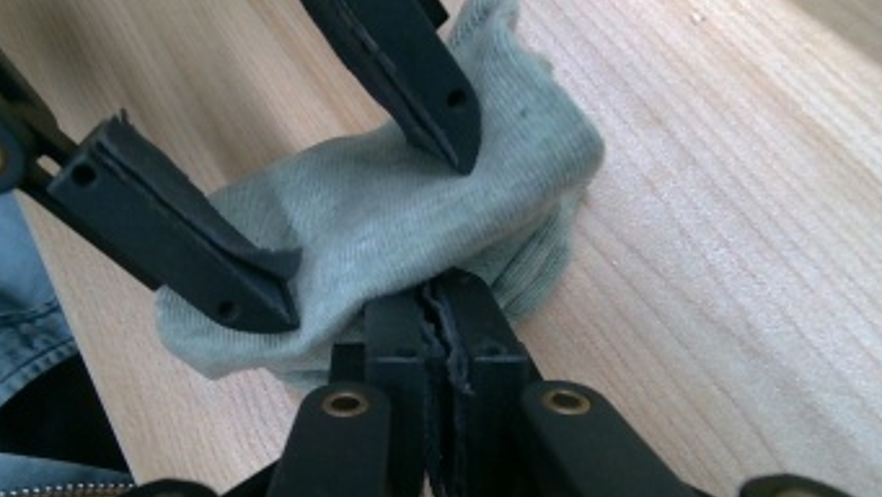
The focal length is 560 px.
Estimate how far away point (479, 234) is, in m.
0.080
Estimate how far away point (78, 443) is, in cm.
19.5
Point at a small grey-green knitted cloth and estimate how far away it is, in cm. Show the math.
Location: (363, 200)
Edge pixels: (215, 377), (569, 99)
Apparent size = √((569 − 215)² + (377 − 99)²) = 450 px
True size ≈ 6.8 cm
Distance = focal length × true size ÷ apparent size = 560 × 6.8 ÷ 450 = 8.5 cm
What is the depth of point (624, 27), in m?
0.126
